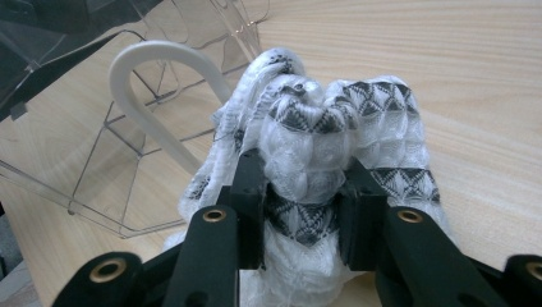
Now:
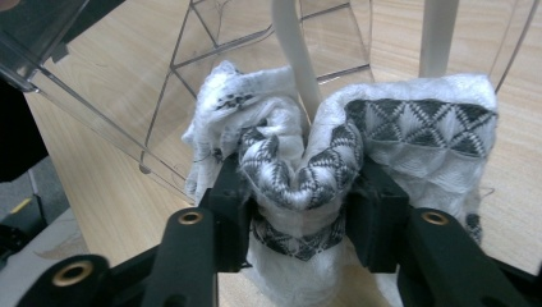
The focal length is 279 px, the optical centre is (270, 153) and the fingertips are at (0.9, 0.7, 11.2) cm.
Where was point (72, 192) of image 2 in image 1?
[22, 238]
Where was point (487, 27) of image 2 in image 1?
[355, 69]
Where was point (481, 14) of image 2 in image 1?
[353, 60]
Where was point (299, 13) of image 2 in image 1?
[220, 69]
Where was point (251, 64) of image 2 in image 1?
[182, 111]
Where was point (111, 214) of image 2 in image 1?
[58, 253]
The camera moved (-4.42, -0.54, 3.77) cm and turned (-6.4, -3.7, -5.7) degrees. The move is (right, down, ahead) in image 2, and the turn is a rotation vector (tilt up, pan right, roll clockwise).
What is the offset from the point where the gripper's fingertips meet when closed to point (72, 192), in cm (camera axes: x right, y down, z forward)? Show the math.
Same point in image 1: (22, 238)
Lens distortion: small
Without the rotation = (22, 238) rotated by (6.4, 3.7, 5.7) degrees = (52, 179)
Parallax in x = 52 - 72 = -20 px
Pixels from centre = 52 - 270 = -218 px
Depth = (focal length * move right - pixels from centre * move ahead) / parallax = (279 * (-4.42) - (-218) * 3.77) / (-20) = (-1233.18 - (-821.86)) / (-20) = -411.32 / (-20) = 20.6 cm
Right of the camera: about -14.8 cm
Down from the camera: about 2.9 cm
Offset = (right, down, depth) - fingertips = (-14.8, 2.9, 20.6) - (0.9, 0.7, 11.2) = (-15.7, 2.2, 9.4) cm
Between the fingers? no
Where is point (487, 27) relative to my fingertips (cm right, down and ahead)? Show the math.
Same point in image 1: (355, 69)
Lens distortion: small
Without the rotation = (355, 69) rotated by (6.4, 3.7, 5.7) degrees = (389, 42)
Parallax in x = 389 - 487 = -98 px
Pixels from centre = 389 - 270 = 119 px
Depth = (focal length * move right - pixels from centre * move ahead) / parallax = (279 * (-4.42) - 119 * 3.77) / (-98) = (-1233.18 - 448.63) / (-98) = -1681.81 / (-98) = 17.2 cm
Right of the camera: about 13.6 cm
Down from the camera: about -7.8 cm
Offset = (right, down, depth) - fingertips = (13.6, -7.8, 17.2) - (0.9, 0.7, 11.2) = (12.7, -8.5, 6.0) cm
Between the fingers? no
